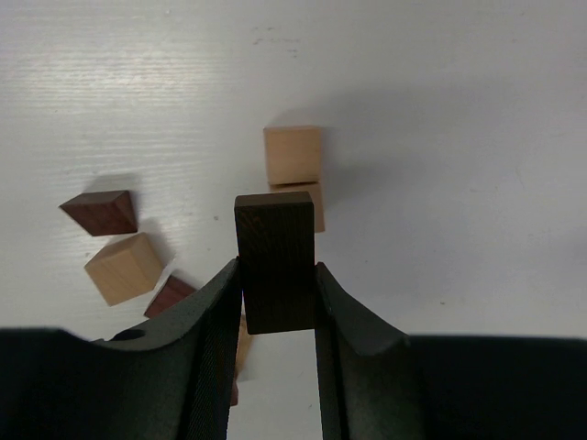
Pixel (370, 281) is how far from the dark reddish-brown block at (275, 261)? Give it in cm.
14.1 cm
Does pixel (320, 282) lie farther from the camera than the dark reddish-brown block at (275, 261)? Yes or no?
no
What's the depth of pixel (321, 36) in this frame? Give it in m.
0.207 m
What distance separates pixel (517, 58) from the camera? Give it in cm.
22.3 cm
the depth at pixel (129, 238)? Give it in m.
0.230 m
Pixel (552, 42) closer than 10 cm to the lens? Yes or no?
no
